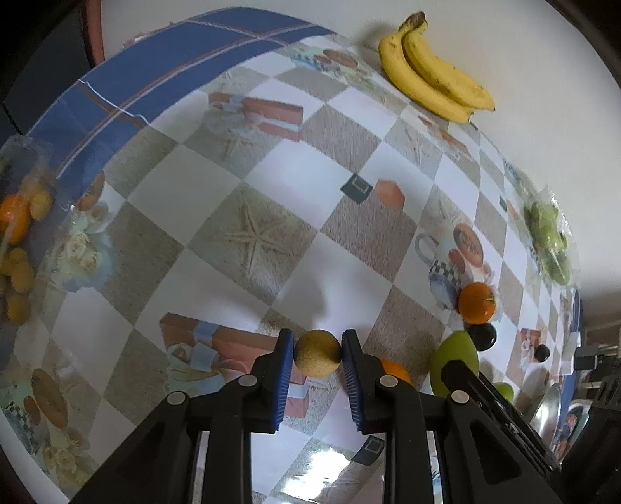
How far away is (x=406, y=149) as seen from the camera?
209 mm

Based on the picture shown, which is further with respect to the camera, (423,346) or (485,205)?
(485,205)

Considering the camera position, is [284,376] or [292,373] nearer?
[284,376]

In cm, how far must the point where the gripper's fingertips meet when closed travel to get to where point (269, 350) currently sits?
3.0

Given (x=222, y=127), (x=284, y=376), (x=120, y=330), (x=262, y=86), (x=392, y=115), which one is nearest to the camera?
(x=284, y=376)

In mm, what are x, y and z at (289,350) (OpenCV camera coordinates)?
(-11, 34, 102)

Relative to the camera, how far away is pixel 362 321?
6.24 inches

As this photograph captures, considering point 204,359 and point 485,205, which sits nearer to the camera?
point 204,359

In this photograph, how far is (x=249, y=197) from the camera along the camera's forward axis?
154 mm

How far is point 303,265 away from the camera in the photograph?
0.155 metres

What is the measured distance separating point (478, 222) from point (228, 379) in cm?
28.3

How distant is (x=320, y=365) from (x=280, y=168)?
0.139 metres

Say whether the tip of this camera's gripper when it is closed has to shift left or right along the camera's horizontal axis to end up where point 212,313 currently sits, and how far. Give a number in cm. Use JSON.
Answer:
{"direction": "left", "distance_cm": 6.1}

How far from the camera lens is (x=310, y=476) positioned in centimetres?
12.3

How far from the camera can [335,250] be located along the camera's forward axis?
0.537ft

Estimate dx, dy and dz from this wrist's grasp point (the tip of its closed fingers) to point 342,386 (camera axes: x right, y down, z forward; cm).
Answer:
(1.9, 4.0, 1.4)

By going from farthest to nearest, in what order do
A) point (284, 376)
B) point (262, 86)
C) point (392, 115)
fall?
point (392, 115)
point (262, 86)
point (284, 376)

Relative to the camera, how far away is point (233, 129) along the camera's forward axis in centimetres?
16.2

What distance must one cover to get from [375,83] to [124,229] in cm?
32.0

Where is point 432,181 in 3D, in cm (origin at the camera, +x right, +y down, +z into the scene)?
(12.0, -9.4, 20.9)

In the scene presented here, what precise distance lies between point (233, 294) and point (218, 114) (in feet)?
0.511

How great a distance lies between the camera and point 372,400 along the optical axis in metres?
0.068

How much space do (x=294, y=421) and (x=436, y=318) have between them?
13.6cm

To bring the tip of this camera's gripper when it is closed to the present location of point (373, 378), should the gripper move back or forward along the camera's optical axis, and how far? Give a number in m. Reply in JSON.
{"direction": "back", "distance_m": 0.053}

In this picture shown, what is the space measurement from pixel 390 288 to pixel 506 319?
0.177 metres

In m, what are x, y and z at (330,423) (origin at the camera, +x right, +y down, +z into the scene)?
(0.011, 0.100, 0.136)

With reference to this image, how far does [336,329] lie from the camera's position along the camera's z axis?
0.152 m
